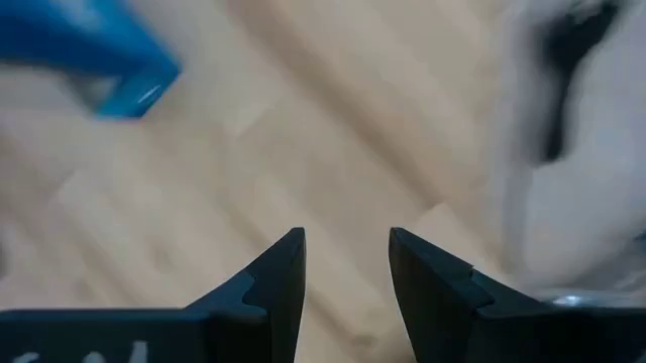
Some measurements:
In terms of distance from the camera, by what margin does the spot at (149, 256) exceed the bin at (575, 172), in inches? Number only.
2.7
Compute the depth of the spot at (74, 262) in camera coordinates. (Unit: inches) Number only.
12.9
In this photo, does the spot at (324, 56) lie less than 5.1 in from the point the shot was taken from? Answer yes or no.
No.
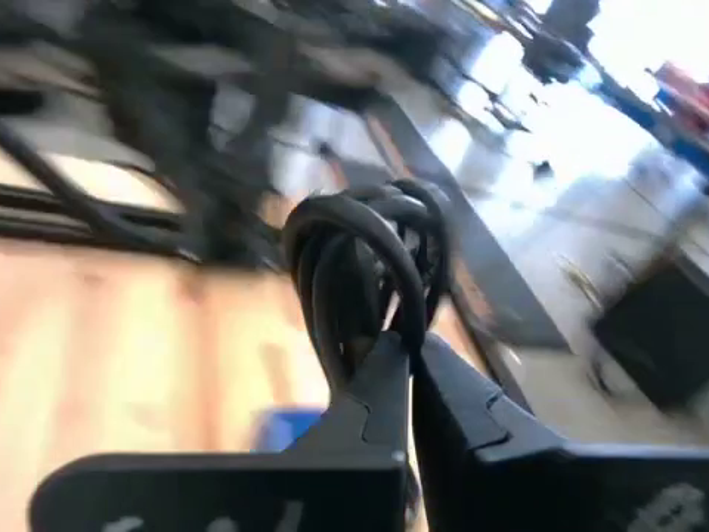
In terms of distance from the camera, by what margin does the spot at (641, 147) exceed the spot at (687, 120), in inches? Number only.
29.9
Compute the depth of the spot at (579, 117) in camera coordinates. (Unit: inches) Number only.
170.5
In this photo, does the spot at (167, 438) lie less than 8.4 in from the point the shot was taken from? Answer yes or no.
No.
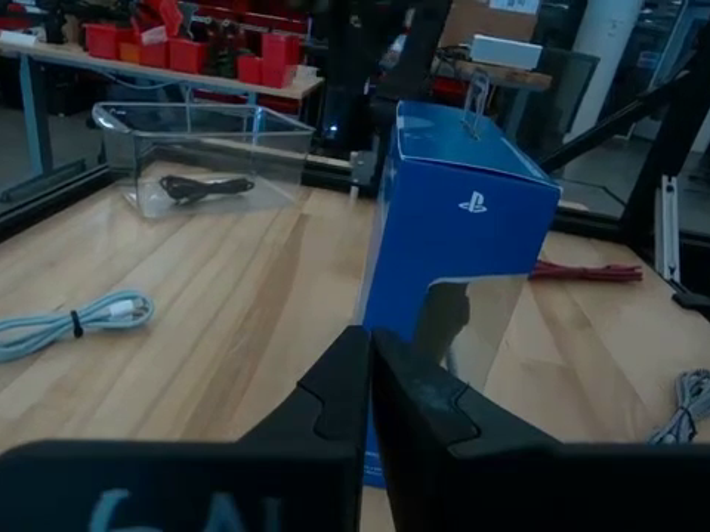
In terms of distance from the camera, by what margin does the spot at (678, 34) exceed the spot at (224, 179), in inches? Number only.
164.4
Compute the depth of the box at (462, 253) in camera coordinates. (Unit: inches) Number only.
8.0
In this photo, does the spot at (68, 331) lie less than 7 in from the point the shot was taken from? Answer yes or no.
No.
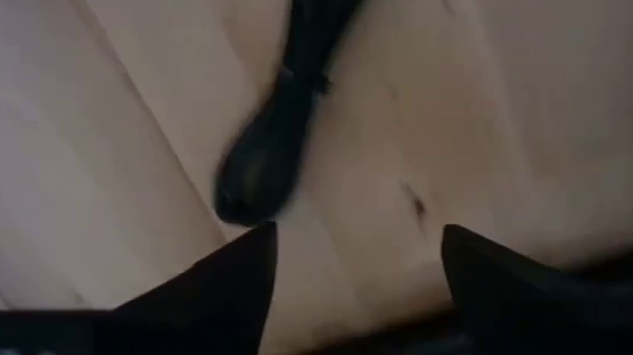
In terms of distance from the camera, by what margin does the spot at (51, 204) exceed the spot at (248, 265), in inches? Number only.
4.4
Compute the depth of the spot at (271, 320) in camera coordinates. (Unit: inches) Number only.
8.1
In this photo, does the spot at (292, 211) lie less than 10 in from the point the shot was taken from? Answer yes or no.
Yes.
